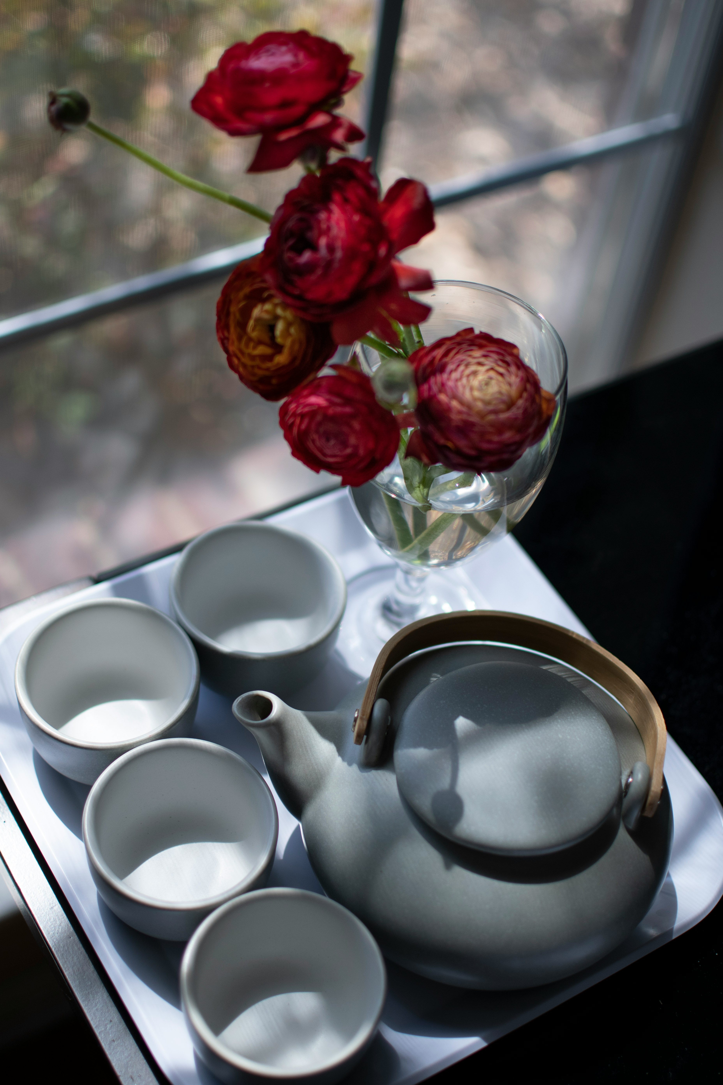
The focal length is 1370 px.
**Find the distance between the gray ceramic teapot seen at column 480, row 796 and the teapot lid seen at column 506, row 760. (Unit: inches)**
0.6 in.

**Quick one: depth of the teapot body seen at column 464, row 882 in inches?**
18.5 in.

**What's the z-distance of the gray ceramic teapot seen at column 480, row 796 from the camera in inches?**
18.5 in.

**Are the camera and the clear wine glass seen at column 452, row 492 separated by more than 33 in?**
No.

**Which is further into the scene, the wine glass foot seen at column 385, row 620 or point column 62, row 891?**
The wine glass foot seen at column 385, row 620.

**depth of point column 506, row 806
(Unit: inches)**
18.4 in.

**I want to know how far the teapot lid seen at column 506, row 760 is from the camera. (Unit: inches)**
18.7 in.

